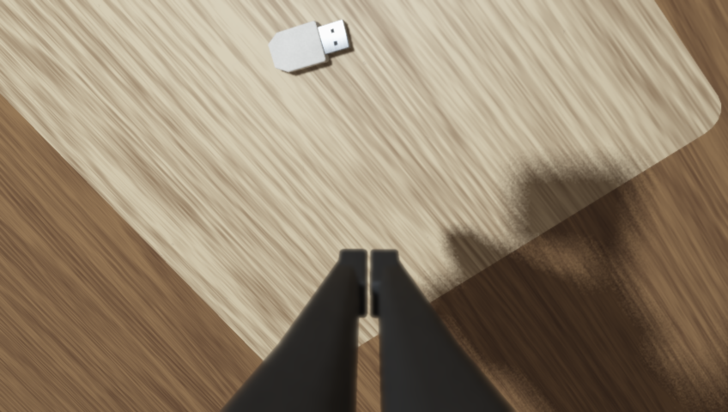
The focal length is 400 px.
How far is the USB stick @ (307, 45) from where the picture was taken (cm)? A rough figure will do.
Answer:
The camera is 18 centimeters from the USB stick @ (307, 45).
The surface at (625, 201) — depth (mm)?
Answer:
Depth: 187 millimeters.
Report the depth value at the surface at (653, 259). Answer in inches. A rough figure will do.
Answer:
The surface at (653, 259) sits about 8 inches away.
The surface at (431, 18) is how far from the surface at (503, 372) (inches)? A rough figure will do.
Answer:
The distance is about 8 inches.
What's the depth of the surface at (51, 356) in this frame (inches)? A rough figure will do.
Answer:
That's 12 inches.
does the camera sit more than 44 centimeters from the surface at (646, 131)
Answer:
No
